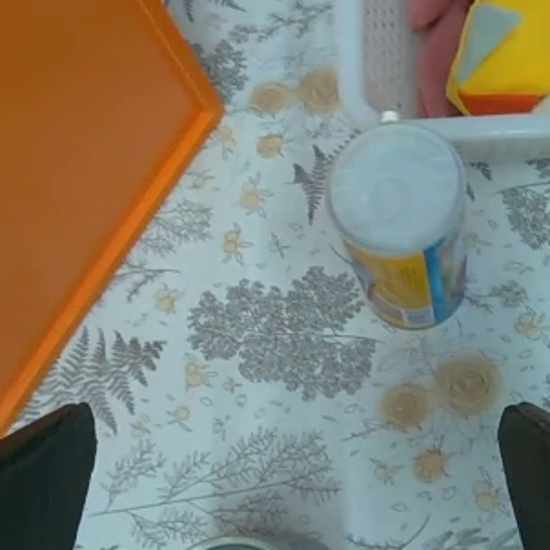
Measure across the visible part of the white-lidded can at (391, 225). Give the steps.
Real size: about 5.9 cm
Endpoints: (336, 227), (465, 224)
Size in pixels = sqrt((465 - 336)^2 + (227 - 224)^2) = 129 px
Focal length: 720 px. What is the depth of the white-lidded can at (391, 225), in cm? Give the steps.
Distance = focal length * real size / size in pixels = 720 * 5.9 / 129 = 32.9 cm
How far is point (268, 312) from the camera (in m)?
0.48
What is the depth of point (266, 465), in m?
0.45
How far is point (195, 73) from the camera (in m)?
0.48
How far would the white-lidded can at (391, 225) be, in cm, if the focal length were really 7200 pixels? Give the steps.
Distance = focal length * real size / size in pixels = 7200 * 5.9 / 129 = 329.3 cm
